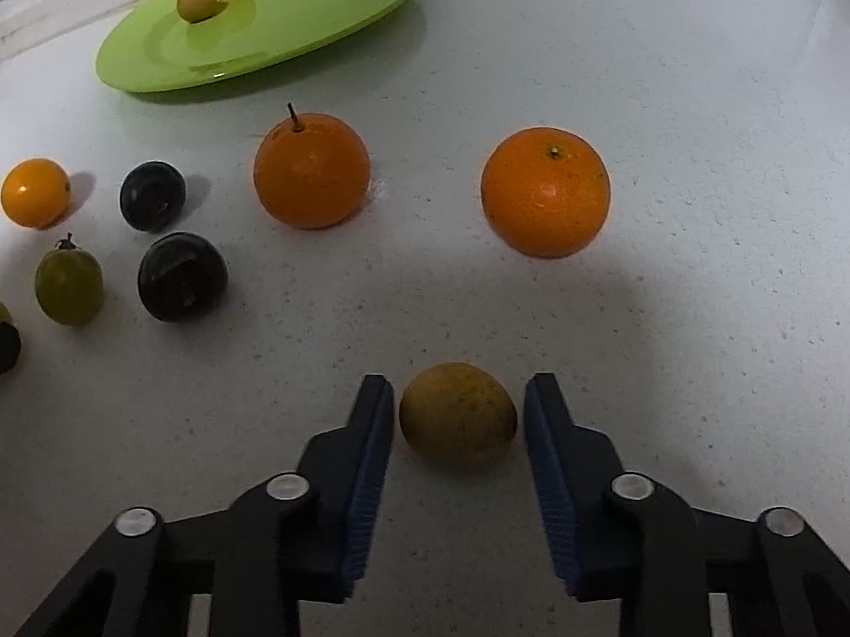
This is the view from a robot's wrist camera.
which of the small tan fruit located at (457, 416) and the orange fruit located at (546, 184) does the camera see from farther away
the orange fruit
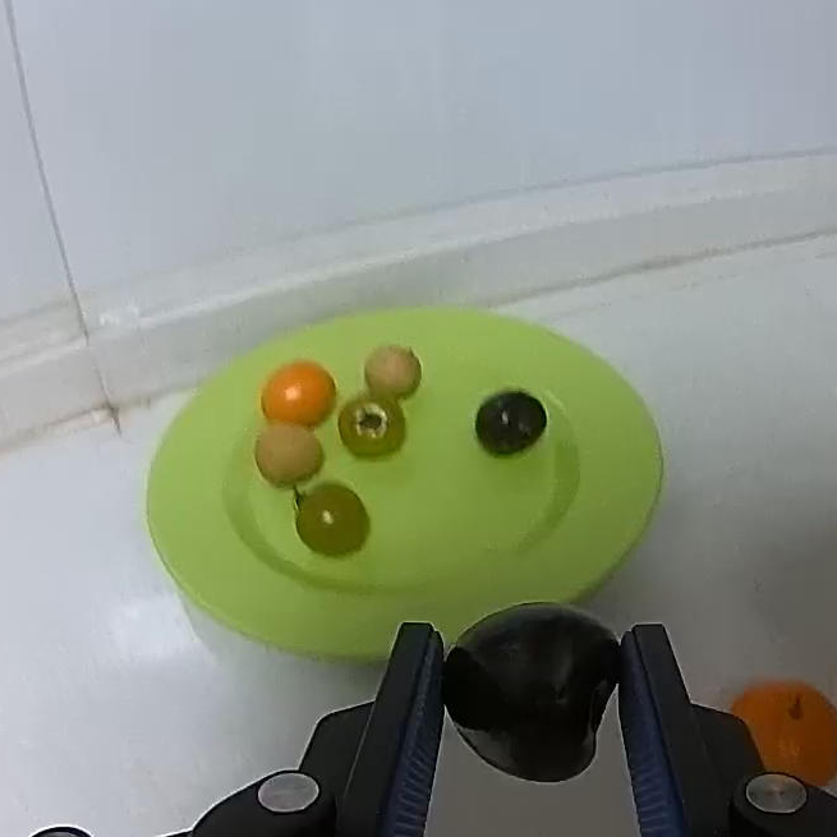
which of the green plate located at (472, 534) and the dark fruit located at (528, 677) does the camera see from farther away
the green plate
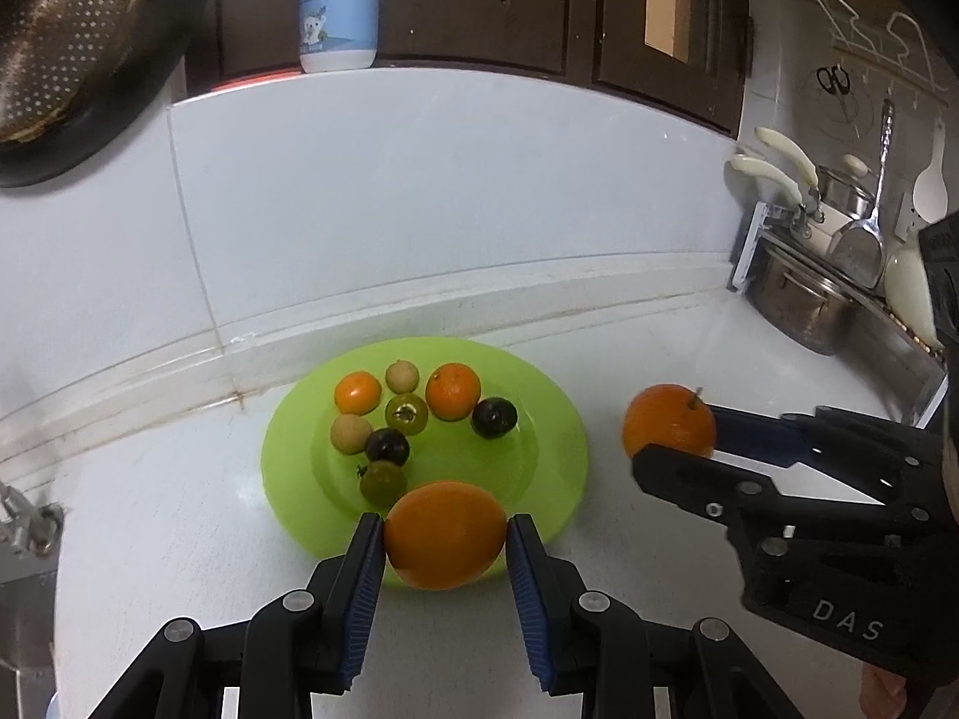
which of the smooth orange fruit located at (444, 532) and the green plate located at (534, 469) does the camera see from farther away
the green plate
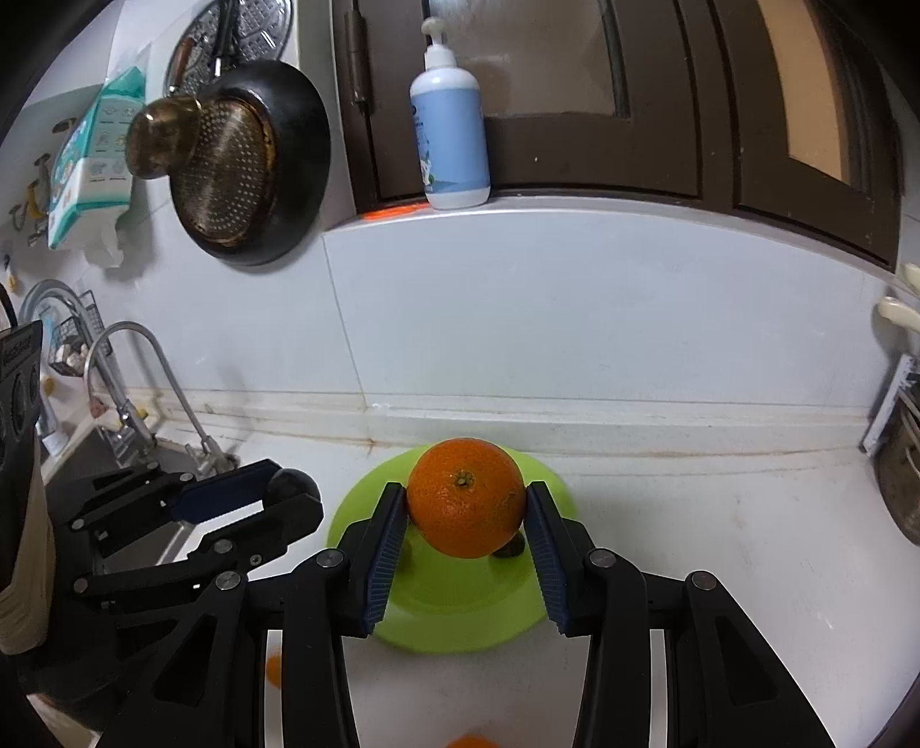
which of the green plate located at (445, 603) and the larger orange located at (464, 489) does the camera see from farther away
the green plate
